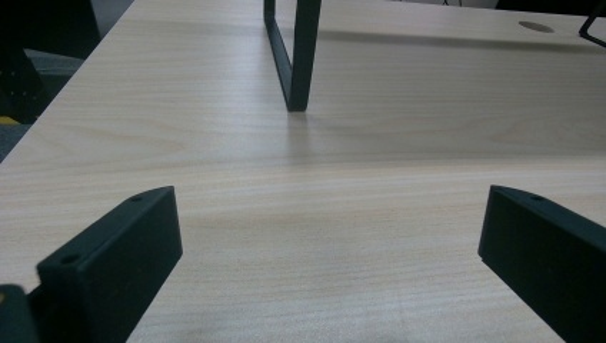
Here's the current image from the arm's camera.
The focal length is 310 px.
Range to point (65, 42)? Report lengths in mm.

about 1116mm

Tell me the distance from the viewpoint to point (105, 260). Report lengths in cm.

about 7.1cm

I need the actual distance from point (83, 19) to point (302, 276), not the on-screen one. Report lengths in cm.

about 128.7cm

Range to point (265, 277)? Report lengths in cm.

about 18.9cm

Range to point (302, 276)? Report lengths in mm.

about 192mm

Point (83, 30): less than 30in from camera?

nope

